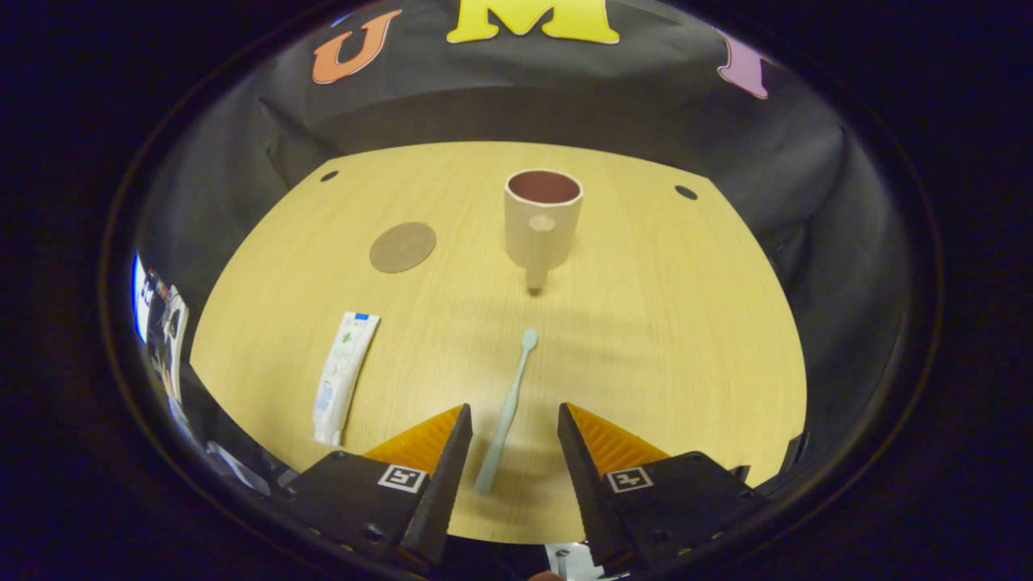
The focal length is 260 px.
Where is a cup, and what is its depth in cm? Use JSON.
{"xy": [543, 190], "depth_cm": 27.6}
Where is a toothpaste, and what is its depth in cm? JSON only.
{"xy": [357, 329], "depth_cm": 22.1}
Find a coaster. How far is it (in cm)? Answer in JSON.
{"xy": [403, 244], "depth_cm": 30.4}
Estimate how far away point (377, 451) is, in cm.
8.2
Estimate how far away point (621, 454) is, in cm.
8.5
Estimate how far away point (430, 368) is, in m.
0.22
